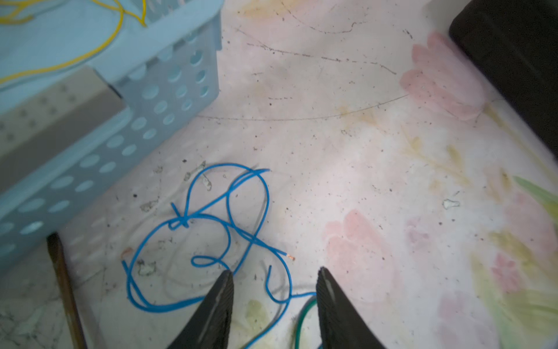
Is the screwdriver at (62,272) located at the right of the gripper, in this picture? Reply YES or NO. NO
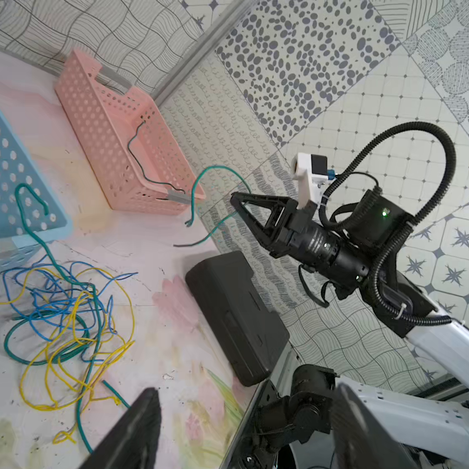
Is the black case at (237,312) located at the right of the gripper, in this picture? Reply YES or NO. NO
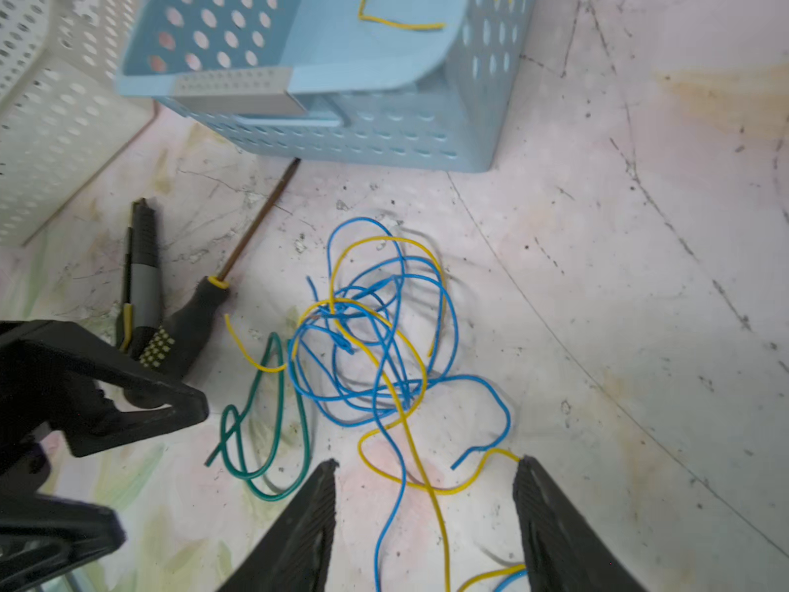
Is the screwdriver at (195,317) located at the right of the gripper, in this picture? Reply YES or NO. NO
